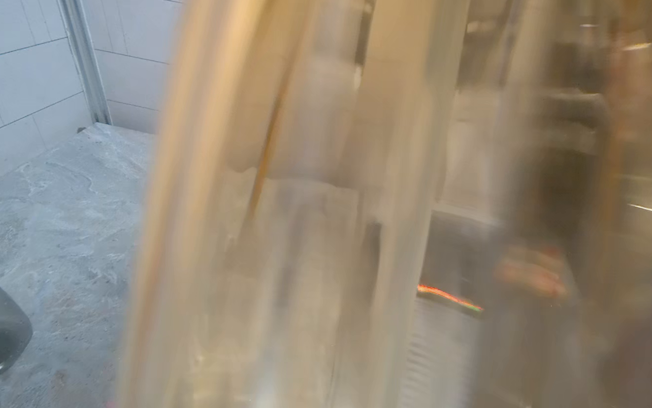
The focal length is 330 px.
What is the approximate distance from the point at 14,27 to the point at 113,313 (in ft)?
1.842

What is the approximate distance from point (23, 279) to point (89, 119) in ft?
1.571

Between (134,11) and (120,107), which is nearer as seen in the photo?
(134,11)

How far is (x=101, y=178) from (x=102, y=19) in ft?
1.117

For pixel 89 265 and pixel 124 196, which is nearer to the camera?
pixel 89 265

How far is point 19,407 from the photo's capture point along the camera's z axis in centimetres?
39.2

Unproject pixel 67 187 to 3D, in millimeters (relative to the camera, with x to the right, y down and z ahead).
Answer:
(-494, -32, 648)

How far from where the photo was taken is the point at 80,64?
0.771m

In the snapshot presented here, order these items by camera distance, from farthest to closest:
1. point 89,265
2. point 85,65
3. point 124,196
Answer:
1. point 85,65
2. point 124,196
3. point 89,265

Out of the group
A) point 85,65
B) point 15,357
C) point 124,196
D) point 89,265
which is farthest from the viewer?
point 85,65

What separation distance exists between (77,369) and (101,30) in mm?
671

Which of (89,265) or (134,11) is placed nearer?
(89,265)

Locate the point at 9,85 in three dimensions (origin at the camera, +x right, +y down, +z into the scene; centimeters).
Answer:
(-61.3, -21.8, 65.0)

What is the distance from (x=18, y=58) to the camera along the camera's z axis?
651 mm

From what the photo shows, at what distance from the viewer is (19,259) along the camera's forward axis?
0.524 metres

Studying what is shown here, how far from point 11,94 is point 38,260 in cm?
35.7

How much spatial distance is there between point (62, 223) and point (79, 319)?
0.198 meters

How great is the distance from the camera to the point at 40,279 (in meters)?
0.506

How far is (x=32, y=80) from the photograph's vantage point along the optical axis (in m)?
0.687

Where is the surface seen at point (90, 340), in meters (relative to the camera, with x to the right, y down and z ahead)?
(-0.308, 0.165, 0.454)

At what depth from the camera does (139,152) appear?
759 millimetres

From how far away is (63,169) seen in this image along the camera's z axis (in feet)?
2.240

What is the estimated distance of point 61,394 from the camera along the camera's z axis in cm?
40.5
